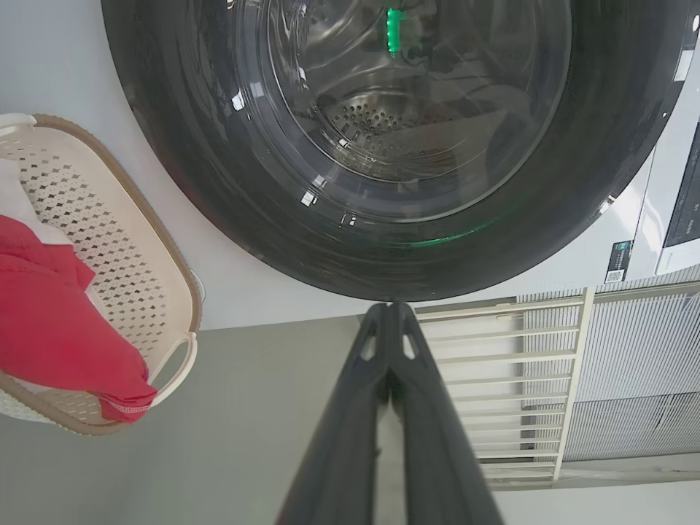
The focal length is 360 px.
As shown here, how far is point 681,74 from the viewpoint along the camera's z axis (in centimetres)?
24.5

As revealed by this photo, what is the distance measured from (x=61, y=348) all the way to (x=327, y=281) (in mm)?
269

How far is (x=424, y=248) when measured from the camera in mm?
424

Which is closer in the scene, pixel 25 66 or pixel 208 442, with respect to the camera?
pixel 25 66

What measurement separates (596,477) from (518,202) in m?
2.894

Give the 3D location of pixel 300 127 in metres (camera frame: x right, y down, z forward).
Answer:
(-0.053, -0.146, 0.401)

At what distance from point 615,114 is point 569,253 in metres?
0.156

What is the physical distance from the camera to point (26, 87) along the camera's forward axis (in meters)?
0.414

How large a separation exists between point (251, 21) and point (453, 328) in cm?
158.5

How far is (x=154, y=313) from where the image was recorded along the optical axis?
1.652 ft

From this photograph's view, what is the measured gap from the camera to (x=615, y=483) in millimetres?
2149

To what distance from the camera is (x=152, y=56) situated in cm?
33.5

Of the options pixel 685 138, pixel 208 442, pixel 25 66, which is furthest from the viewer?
pixel 208 442

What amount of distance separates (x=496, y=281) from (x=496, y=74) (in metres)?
0.213

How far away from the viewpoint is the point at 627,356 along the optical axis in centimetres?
172.2

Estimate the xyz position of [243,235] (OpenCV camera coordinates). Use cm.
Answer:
(-11.6, -3.0, 40.8)

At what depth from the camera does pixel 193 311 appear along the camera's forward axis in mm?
504

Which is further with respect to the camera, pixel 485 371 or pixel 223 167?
pixel 485 371

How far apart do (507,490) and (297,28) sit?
3.032 m

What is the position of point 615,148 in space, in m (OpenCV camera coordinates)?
(0.230, -0.100, 0.284)

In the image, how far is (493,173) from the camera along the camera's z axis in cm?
37.2

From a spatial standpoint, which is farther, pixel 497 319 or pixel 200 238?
pixel 497 319

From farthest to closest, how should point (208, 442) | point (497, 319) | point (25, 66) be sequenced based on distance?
point (497, 319)
point (208, 442)
point (25, 66)
